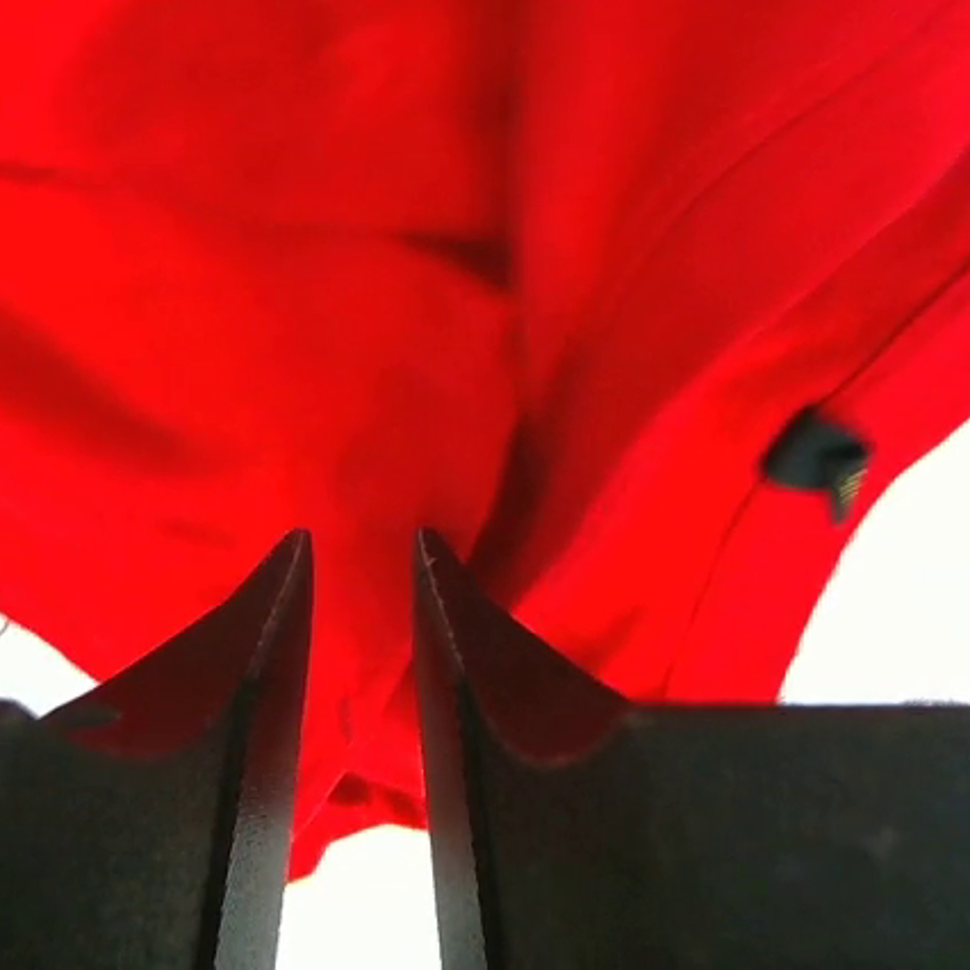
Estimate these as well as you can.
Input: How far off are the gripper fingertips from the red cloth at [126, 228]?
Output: 6.5 centimetres
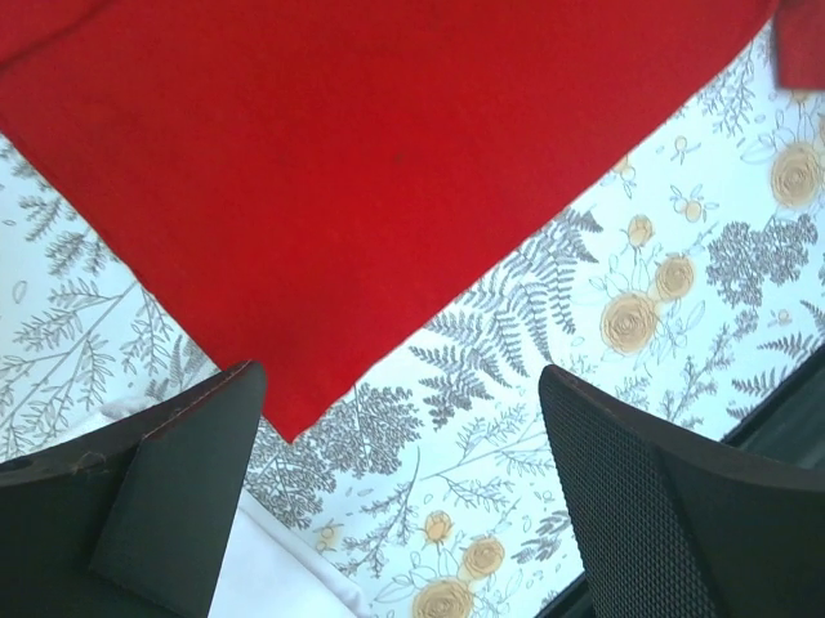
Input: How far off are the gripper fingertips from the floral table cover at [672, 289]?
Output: 24.3 centimetres
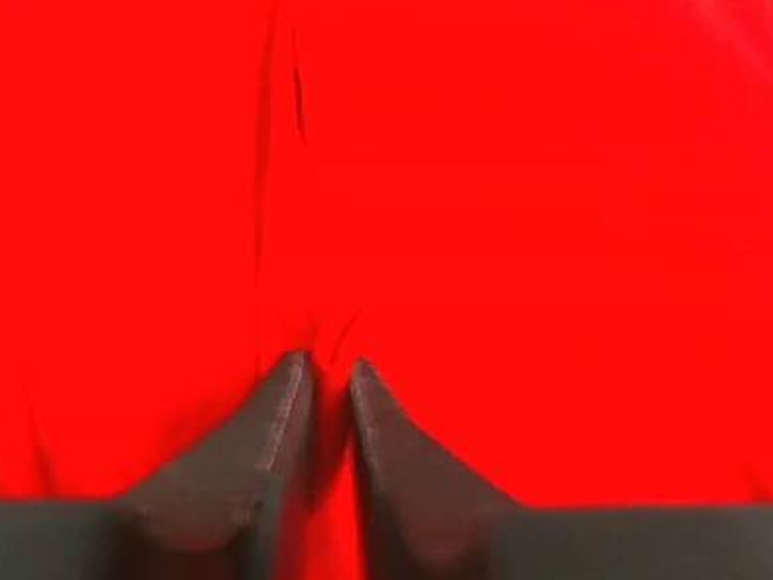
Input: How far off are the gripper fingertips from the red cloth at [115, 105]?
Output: 7.3 centimetres
